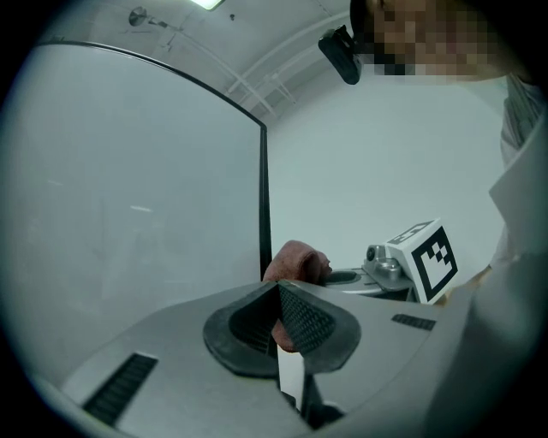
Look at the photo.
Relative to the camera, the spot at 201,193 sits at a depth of 5.2 inches.
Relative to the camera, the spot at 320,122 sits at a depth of 34.8 inches.
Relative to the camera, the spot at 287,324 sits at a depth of 2.8 inches.
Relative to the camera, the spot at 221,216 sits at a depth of 5.5 inches.
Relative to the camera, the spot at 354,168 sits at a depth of 24.3 inches.
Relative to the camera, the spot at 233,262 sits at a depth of 5.2 inches.
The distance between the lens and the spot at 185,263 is 3.9 inches.
